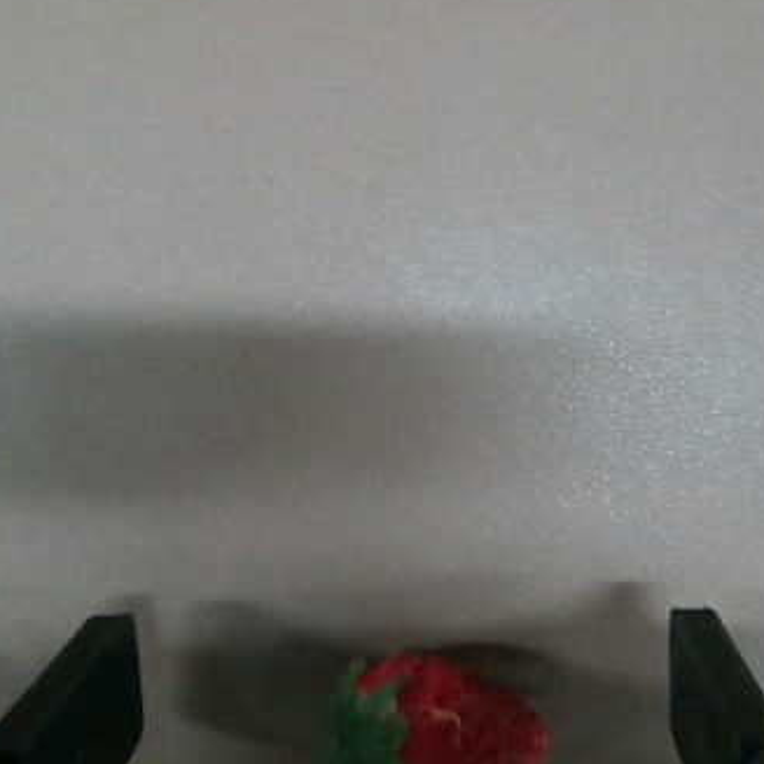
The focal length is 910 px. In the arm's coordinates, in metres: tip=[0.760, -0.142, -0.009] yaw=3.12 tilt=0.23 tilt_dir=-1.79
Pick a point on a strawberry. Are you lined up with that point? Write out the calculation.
Strawberry: at (431, 746)
Spot straight below the gripper: (406, 634)
Gap right in the picture ~ 0.004 m
Gap up in the picture ~ -0.008 m
Picture right, in the arm's axes = (cos(yaw), sin(yaw)) = (cos(3.12), sin(3.12)) = (-1.000, 0.022)
Picture up, in the arm's axes = (-sin(yaw), cos(yaw)) = (-0.022, -1.000)
Move = gap right * picture right + gap up * picture up = 0.004 * (-1.000, 0.022) + (-0.008) * (-0.022, -1.000) = (-0.004, 0.008) m
Target = tip + move = (0.760, -0.142) + (-0.004, 0.008) = (0.756, -0.134) m
Distance to move = sqrt((-0.004)**2 + 0.008**2) = 0.009 m
Lined up (within 0.02 m)? 0.009 < 0.02, so yes
